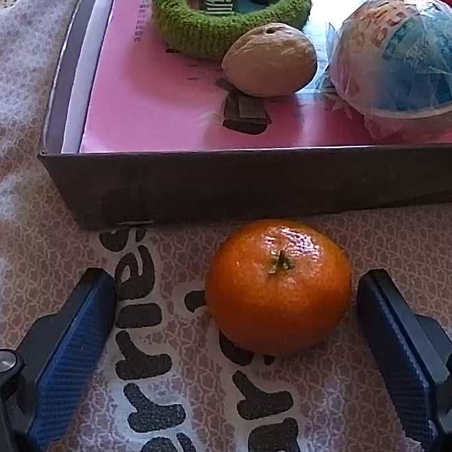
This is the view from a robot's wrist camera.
### Would the tangerine at pixel (279, 287) need a longer hook than the walnut to pull it in to the camera?
A) yes
B) no
B

### Does the tangerine at pixel (279, 287) fall short of being as far from the camera as the walnut?
A) no
B) yes
B

